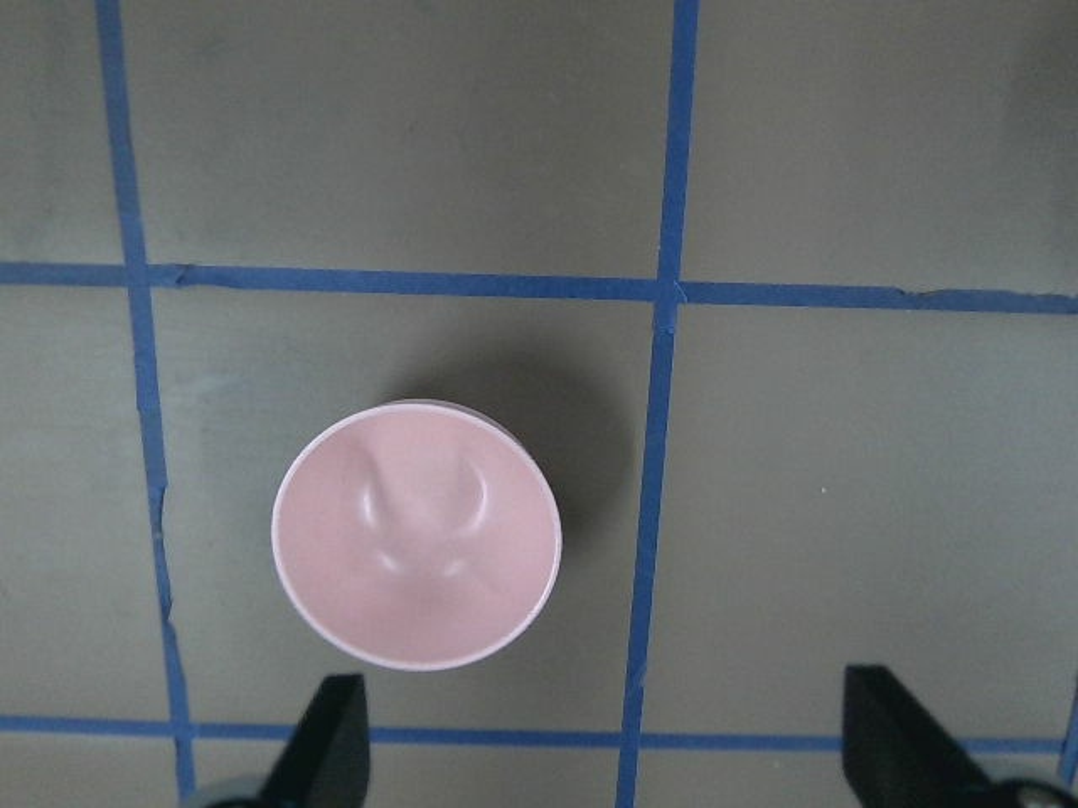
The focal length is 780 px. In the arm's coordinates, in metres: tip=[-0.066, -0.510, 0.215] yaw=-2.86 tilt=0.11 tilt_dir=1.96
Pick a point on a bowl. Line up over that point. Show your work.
Bowl: at (416, 526)
Going straight down, the gripper lands at: (565, 432)
Error right in the image ≈ -0.071 m
Error up in the image ≈ -0.045 m
Image right, in the arm's axes = (cos(yaw), sin(yaw)) = (cos(-2.86), sin(-2.86)) = (-0.961, -0.278)
Image up, in the arm's axes = (-sin(yaw), cos(yaw)) = (0.278, -0.961)
Move = error right × image right + error up × image up = -0.071 × (-0.961, -0.278) + (-0.045) × (0.278, -0.961) = (0.056, 0.063) m
Target = tip + move = (-0.066, -0.510) + (0.056, 0.063) = (-0.010, -0.447) m
Length of the move = √(0.056² + 0.063²) = 0.084 m
Already lined up (within 0.02 m)? 0.084 ≥ 0.02, so no
